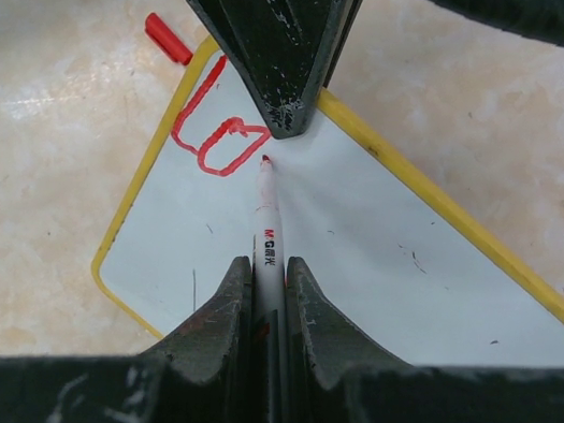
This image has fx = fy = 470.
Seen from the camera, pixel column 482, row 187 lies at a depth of 35.2 centimetres.
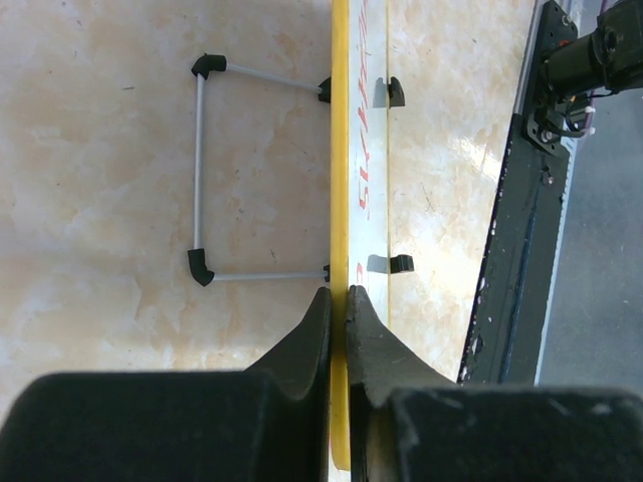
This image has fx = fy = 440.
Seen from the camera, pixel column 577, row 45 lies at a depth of 48.1 centimetres.
